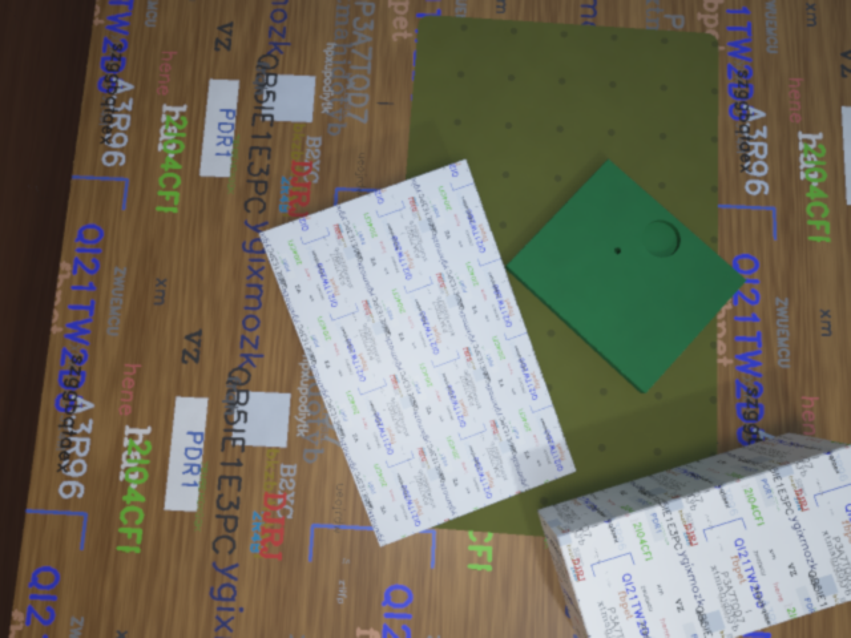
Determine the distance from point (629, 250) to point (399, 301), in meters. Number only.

0.16

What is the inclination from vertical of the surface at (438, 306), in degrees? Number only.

81

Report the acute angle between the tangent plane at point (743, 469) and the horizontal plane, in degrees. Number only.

89

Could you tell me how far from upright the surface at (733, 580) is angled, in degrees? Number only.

90

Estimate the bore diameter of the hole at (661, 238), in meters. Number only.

0.03

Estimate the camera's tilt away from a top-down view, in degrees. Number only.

6

